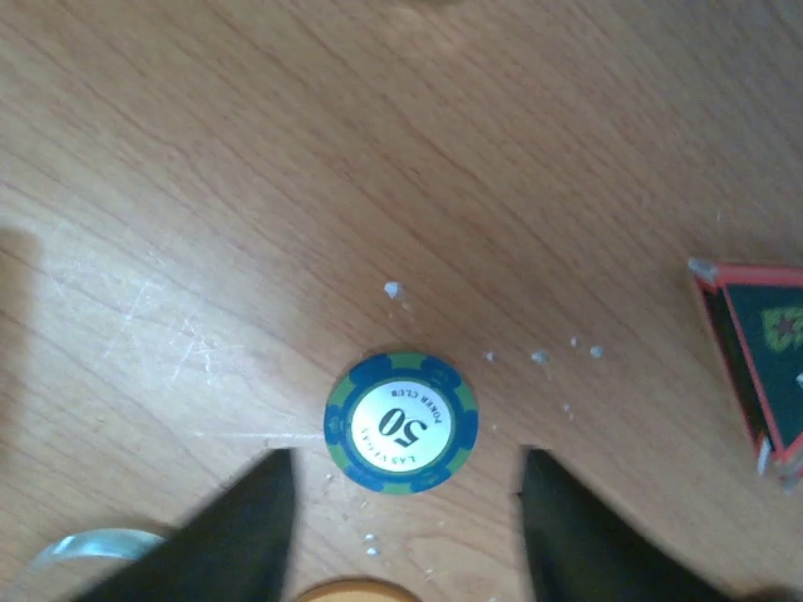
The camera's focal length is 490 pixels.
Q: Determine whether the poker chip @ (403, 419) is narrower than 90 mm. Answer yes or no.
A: Yes.
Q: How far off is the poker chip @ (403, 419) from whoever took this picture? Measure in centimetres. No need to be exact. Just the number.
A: 13
